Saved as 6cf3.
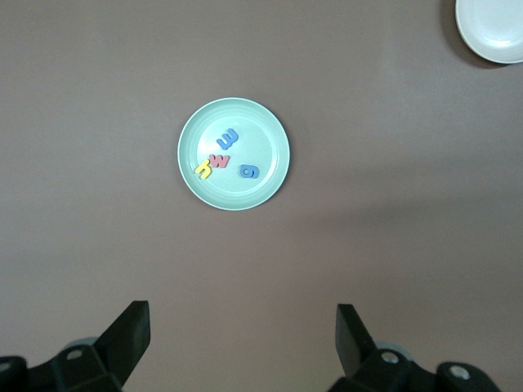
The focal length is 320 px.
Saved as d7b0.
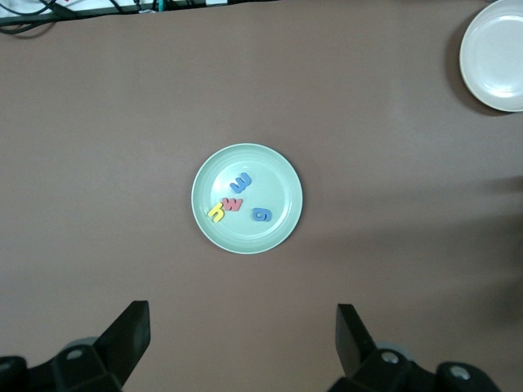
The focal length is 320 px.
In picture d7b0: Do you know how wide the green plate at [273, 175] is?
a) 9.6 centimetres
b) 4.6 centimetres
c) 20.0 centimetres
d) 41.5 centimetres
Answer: c)
